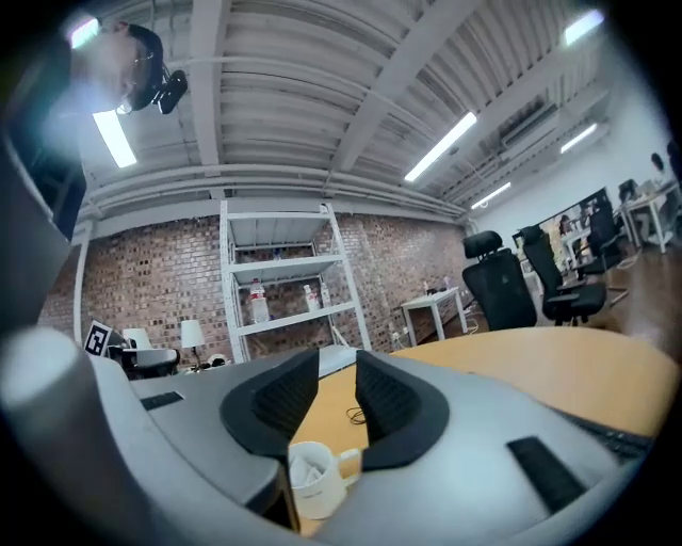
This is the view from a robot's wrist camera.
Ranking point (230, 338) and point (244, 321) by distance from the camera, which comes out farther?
Point (244, 321)
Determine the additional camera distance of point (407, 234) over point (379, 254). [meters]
About 0.45 m
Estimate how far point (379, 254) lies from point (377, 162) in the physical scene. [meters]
About 1.45 m
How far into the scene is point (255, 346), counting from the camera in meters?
About 1.37 m
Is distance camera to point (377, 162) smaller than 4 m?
Yes
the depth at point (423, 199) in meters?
About 2.93 m
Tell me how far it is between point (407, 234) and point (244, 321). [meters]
About 2.88 m
